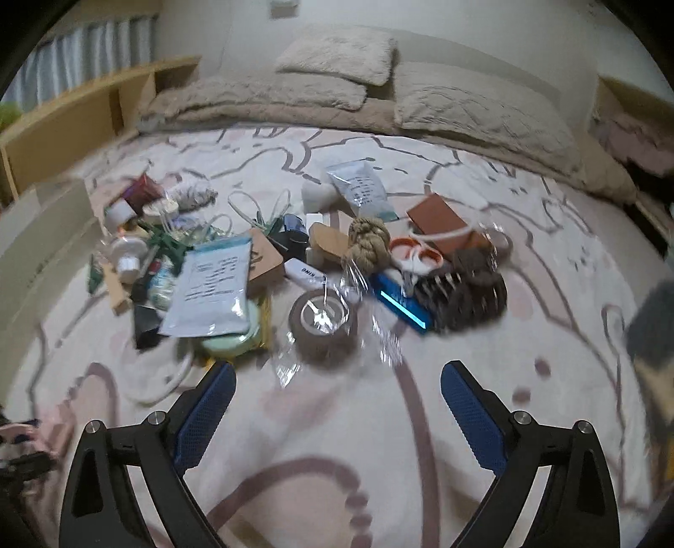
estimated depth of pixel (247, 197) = 12.8 inches
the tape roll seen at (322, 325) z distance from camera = 6.6 inches
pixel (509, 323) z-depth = 8.1 inches
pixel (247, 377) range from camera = 6.4 inches
